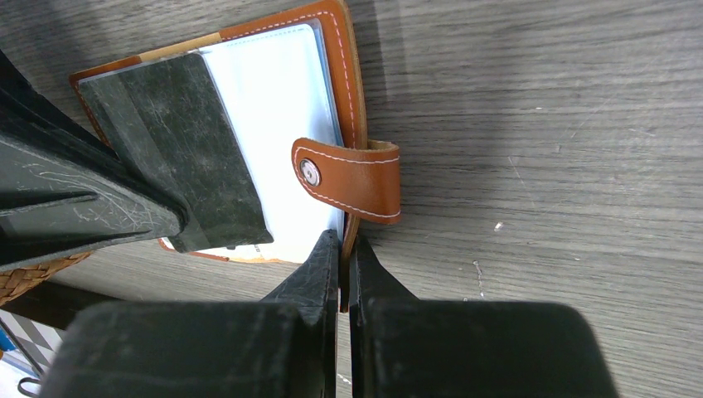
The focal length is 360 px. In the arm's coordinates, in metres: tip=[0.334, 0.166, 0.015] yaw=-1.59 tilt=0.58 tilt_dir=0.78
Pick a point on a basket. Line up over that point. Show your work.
Basket: at (21, 279)
Spot straight below the gripper: (351, 235)
Error right in the image ≈ -0.203 m
Error up in the image ≈ -0.064 m
Image right, in the arm's axes = (cos(yaw), sin(yaw)) = (cos(-1.59), sin(-1.59)) = (-0.019, -1.000)
Image up, in the arm's axes = (-sin(yaw), cos(yaw)) = (1.000, -0.019)
Move = error right · image right + error up · image up = -0.203 · (-0.019, -1.000) + (-0.064) · (1.000, -0.019) = (-0.060, 0.204) m
Target = tip + move = (0.334, 0.166) + (-0.060, 0.204) = (0.274, 0.370) m
Distance to move = √((-0.060)² + 0.204²) = 0.213 m
Lined up before the move (within 0.02 m)? 0.213 ≥ 0.02, so no
